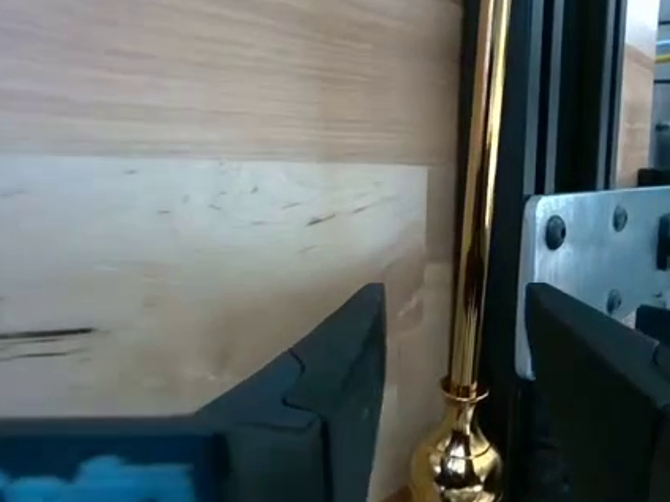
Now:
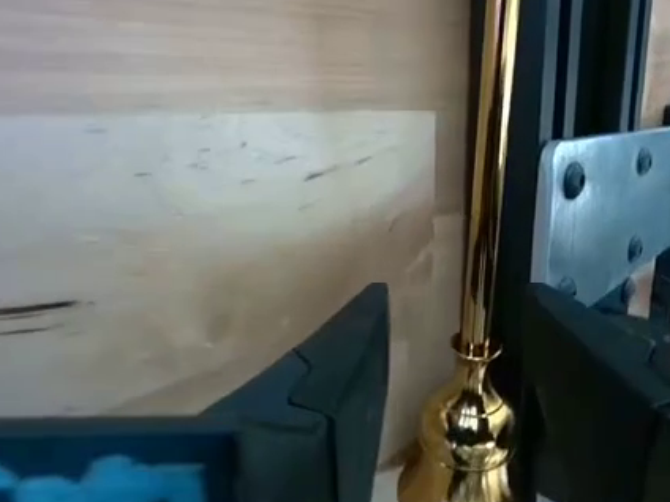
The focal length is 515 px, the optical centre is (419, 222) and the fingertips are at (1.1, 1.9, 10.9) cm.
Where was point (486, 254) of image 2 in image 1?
[474, 297]
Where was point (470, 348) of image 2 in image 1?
[458, 389]
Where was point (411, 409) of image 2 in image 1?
[400, 456]
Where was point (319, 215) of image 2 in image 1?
[320, 258]
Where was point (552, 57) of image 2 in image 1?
[533, 121]
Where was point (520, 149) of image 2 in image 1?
[506, 202]
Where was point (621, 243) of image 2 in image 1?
[601, 295]
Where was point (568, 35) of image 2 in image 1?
[547, 101]
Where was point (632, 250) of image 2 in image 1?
[612, 302]
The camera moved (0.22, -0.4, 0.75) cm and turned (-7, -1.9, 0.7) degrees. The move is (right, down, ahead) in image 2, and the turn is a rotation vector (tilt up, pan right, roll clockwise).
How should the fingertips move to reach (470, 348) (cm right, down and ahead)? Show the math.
Match in image 1: (458, 389)
Lens distortion: small
Corrected for the turn = (458, 389) rotated by (7, 1.9, -0.7) degrees = (475, 322)
Parallax in y = 322 − 348 = -26 px
Pixels from centre = 322 − 222 = 100 px
Depth = (focal length × move down − pixels from centre × move ahead) / parallax = (515 × (-0.4) − 100 × 0.75) / (-26) = (-206 − 75) / (-26) = -281 / (-26) = 10.8 cm
Right of the camera = (x − centre x) × depth / focal length = (470 − 419) × 10.8 / 515 = 1.1 cm
Down from the camera = (y − centre y) × depth / focal length = (348 − 222) × 10.8 / 515 = 2.6 cm
Offset = (right, down, depth) − fingertips = (1.1, 2.6, 10.8) − (1.1, 1.9, 10.9) = (0.0, 0.7, -0.1) cm
Would the fingertips close on that exact spot? yes
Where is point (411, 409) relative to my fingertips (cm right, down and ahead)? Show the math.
Match in image 1: (400, 456)
Lens distortion: small
Corrected for the turn = (400, 456) rotated by (7, 1.9, -0.7) degrees = (420, 384)
Parallax in y = 384 − 409 = -25 px
Pixels from centre = 384 − 222 = 162 px
Depth = (focal length × move down − pixels from centre × move ahead) / parallax = (515 × (-0.4) − 162 × 0.75) / (-25) = (-206 − 121.5) / (-25) = -327.5 / (-25) = 13.1 cm
Right of the camera = (x − centre x) × depth / focal length = (411 − 419) × 13.1 / 515 = -0.2 cm
Down from the camera = (y − centre y) × depth / focal length = (409 − 222) × 13.1 / 515 = 4.8 cm
Offset = (right, down, depth) − fingertips = (-0.2, 4.8, 13.1) − (1.1, 1.9, 10.9) = (-1.3, 2.9, 2.2) cm
Would the fingertips close on that exact spot? no
